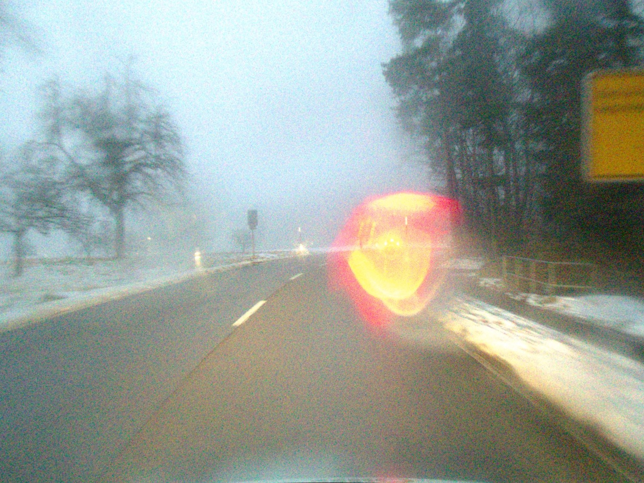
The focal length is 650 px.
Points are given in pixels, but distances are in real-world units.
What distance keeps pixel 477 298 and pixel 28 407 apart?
12.0m

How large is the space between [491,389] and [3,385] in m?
5.11

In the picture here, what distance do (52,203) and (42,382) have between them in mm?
20973

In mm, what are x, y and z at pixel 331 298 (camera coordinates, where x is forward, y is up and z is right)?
(16590, -1372, 249)

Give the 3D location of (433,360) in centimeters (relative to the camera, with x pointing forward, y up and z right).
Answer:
(848, -147, 146)

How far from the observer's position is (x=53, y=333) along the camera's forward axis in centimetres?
1069

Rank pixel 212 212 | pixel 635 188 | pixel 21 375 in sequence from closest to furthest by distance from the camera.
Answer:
pixel 21 375
pixel 635 188
pixel 212 212

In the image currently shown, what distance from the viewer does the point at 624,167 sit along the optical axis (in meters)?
10.6

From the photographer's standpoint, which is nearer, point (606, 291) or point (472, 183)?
point (606, 291)

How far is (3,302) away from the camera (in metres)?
16.1

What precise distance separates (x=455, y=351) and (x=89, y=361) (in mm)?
4816

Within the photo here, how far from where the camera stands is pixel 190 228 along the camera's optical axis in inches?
1080

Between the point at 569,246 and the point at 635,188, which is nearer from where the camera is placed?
the point at 635,188

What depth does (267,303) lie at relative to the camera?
15.5m

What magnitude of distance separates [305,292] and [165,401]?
1237 centimetres

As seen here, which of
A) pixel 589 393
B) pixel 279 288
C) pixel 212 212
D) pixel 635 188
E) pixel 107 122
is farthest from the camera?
pixel 107 122

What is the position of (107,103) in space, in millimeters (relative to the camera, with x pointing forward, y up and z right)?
(36072, 7268, -11877)

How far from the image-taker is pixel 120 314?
43.2ft

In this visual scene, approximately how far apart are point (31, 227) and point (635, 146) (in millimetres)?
22233

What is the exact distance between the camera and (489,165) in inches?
1494

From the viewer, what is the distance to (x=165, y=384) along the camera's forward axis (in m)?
6.82

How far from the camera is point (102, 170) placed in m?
35.9
